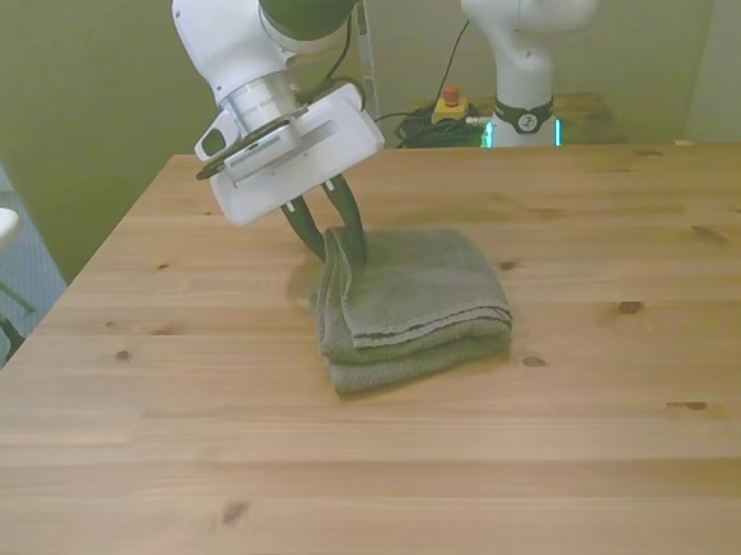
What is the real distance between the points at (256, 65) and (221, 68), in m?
0.035
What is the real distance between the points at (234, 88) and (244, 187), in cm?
11.1
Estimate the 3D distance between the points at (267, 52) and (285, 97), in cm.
5.4
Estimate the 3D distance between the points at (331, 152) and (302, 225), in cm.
9.3
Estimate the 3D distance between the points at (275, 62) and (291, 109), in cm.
5.5
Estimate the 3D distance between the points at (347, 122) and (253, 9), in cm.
16.0
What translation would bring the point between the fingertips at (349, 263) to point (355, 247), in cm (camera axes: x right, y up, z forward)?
0.9, 1.9, -1.7
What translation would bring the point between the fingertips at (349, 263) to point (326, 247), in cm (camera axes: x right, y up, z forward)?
-2.6, 1.7, 0.3
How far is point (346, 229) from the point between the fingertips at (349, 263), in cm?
4.4
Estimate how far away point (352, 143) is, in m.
0.627
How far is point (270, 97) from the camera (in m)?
0.616
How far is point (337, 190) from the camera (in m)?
0.648
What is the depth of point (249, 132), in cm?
61.9
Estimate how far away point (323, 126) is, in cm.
63.2
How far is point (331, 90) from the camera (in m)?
0.635
